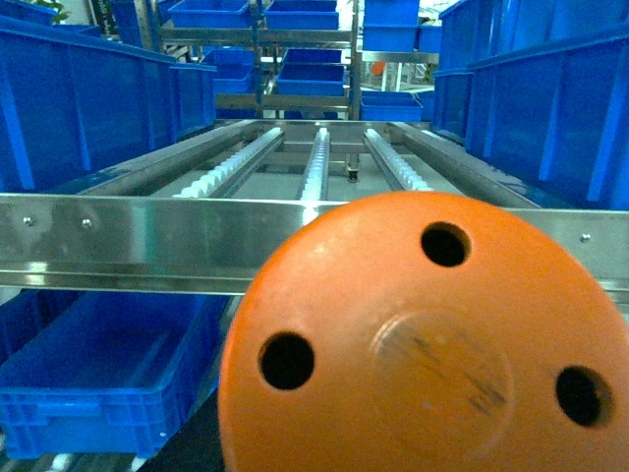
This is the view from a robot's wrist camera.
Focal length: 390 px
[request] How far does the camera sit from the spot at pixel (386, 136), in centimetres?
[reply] roughly 125.6 cm
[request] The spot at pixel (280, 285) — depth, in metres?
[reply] roughly 0.070 m
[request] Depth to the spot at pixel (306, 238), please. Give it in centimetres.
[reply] roughly 7.5 cm
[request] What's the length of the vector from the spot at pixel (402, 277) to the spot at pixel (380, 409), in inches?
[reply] roughly 0.8 in
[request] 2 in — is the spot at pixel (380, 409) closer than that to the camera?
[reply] no
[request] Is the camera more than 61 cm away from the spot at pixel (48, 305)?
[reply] yes
